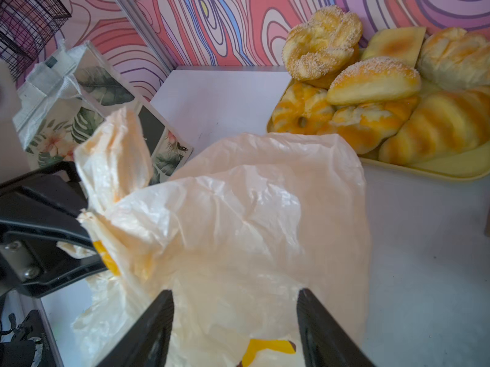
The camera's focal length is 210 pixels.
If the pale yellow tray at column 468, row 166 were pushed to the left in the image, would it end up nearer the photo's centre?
yes

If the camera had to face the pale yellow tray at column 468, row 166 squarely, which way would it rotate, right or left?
right

